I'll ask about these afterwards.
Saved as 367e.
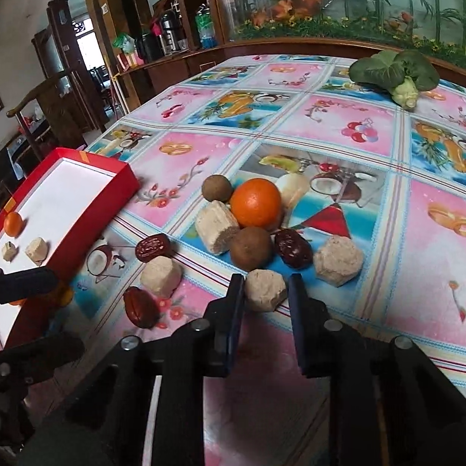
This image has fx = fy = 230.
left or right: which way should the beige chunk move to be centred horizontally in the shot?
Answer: Left
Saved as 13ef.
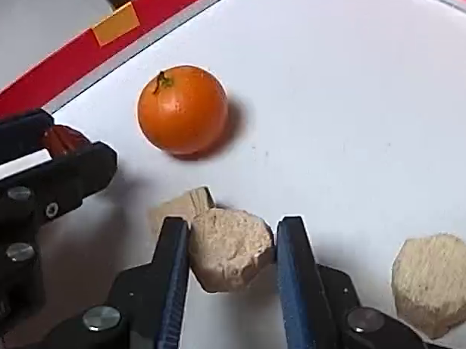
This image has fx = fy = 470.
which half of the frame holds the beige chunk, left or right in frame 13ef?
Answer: Right
